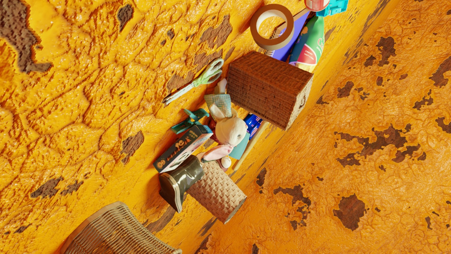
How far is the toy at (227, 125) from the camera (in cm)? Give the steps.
Edge pixels: (224, 78), (219, 159)
Actual size ≈ 19.8 cm
Size in the image = √((224 - 219)² + (159 - 78)²) = 81 px
Focal length ≈ 320 px
Distance from the camera = focal length · actual size / size in the image = 320 · 19.8 / 81 = 78.2 cm
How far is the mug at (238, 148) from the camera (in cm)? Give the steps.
Edge pixels: (249, 133), (232, 157)
Actual size ≈ 11.1 cm
Size in the image = √((249 - 232)² + (157 - 133)²) = 29 px
Distance from the camera = focal length · actual size / size in the image = 320 · 11.1 / 29 = 122.5 cm
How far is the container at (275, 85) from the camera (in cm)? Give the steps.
Edge pixels: (228, 70), (306, 102)
Actual size ≈ 21.2 cm
Size in the image = √((306 - 228)² + (102 - 70)²) = 84 px
Distance from the camera = focal length · actual size / size in the image = 320 · 21.2 / 84 = 80.8 cm
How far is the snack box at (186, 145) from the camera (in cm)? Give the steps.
Edge pixels: (158, 172), (207, 125)
Actual size ≈ 17.4 cm
Size in the image = √((207 - 158)² + (172 - 125)²) = 68 px
Distance from the camera = focal length · actual size / size in the image = 320 · 17.4 / 68 = 81.9 cm
